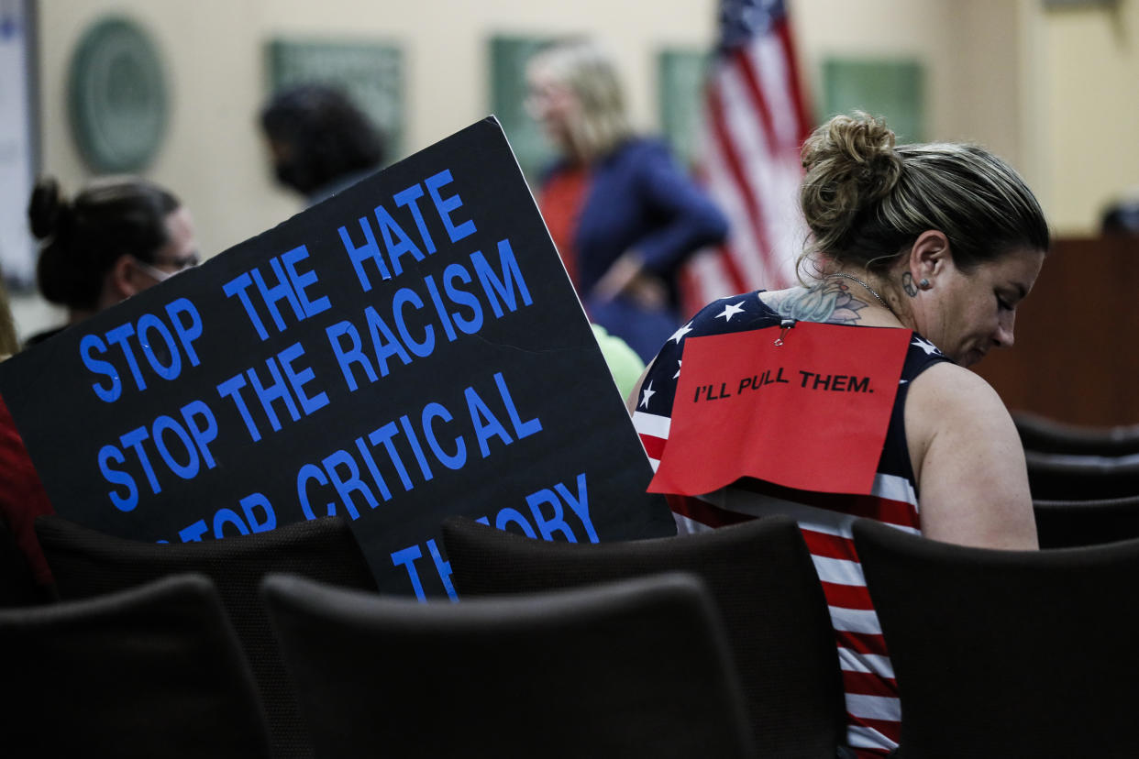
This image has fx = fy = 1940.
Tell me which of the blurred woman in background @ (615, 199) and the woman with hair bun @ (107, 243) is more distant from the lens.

The blurred woman in background

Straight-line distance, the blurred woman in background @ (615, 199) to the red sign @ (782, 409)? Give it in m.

Approximately 1.87 m

